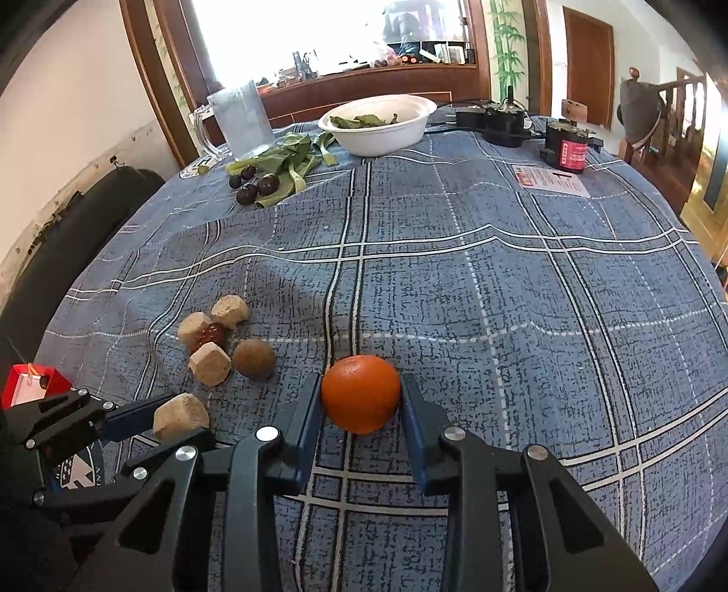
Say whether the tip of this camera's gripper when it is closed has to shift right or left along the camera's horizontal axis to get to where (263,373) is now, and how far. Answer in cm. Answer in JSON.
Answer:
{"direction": "left", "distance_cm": 5.2}

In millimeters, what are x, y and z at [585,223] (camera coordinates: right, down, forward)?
(193, -73, 175)

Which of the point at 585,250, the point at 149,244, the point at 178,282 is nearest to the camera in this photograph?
the point at 585,250

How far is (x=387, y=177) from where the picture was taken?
25.7 cm

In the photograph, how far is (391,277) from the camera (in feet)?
0.574

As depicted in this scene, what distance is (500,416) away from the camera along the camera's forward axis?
108 mm

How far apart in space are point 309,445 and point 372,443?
0.042m

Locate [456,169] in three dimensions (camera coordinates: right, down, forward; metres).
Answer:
(0.100, -0.145, 0.254)

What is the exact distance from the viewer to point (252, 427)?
0.126 metres

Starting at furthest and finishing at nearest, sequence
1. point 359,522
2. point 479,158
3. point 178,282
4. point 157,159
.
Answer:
point 157,159 → point 479,158 → point 178,282 → point 359,522

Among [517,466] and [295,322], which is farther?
[295,322]

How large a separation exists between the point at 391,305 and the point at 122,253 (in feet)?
1.403

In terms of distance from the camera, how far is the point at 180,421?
0.112 m

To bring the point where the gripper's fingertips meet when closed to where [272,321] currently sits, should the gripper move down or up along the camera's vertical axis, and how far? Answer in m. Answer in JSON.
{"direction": "up", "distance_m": 0.028}

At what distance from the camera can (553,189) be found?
211 mm

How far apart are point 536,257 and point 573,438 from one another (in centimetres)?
12.0

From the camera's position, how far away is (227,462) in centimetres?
6.7

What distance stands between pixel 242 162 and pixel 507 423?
1.476 ft

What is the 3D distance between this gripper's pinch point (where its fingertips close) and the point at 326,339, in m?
0.035

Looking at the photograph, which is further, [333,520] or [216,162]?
[216,162]

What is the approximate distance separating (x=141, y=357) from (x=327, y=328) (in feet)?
0.525

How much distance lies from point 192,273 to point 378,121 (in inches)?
10.91

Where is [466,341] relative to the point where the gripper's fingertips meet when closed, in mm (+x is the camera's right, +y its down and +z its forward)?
(53, -20, 6)

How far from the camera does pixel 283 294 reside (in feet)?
0.572

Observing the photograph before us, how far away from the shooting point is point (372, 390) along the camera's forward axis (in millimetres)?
102

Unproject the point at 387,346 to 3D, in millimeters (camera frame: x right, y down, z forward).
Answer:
(14, 19, 140)

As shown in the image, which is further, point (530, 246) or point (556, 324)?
point (530, 246)
